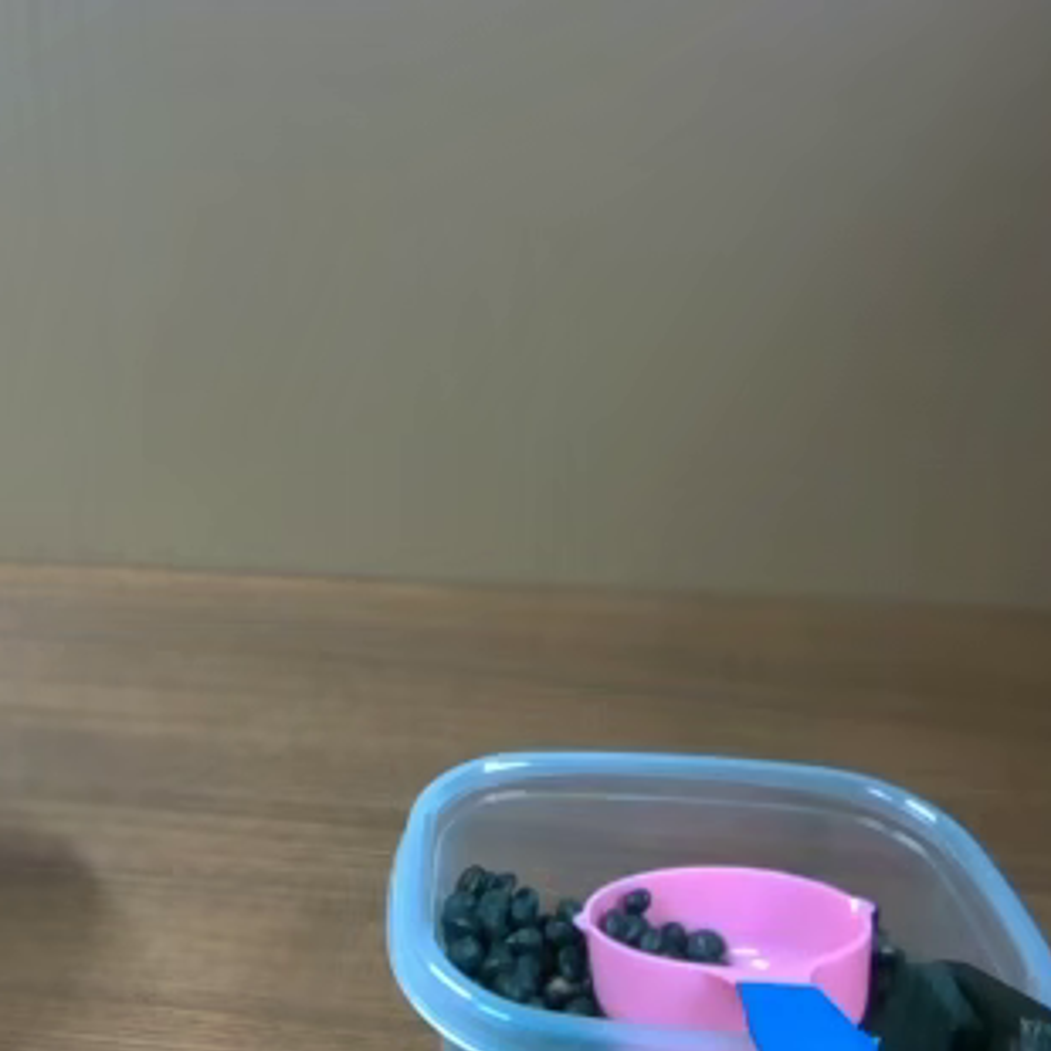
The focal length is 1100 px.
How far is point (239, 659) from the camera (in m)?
0.548
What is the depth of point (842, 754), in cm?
47.9
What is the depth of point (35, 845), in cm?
41.0
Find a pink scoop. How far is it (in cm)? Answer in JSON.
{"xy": [791, 927], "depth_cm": 31.3}
